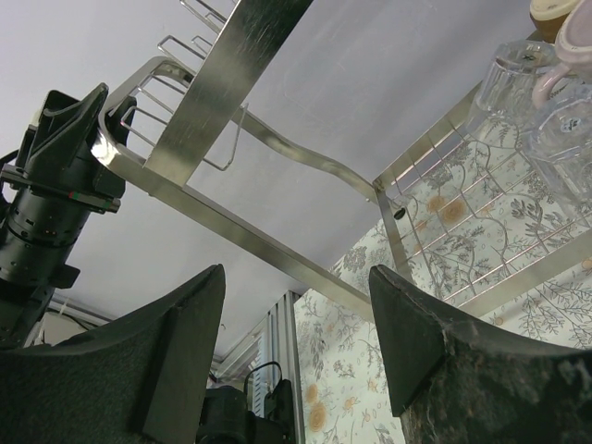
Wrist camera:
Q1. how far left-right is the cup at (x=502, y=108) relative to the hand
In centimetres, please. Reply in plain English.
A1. Relative to the jaws, the side-to-side position of the cup at (x=502, y=108) is 22.0 cm right.

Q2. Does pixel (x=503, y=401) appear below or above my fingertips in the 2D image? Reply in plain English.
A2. Pixel (x=503, y=401) appears below the fingertips in the 2D image.

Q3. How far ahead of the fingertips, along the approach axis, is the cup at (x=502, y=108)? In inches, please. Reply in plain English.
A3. Along the tool axis, the cup at (x=502, y=108) sits beyond the tool tip by 10.5 in.

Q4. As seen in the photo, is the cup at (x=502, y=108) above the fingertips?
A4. Yes.

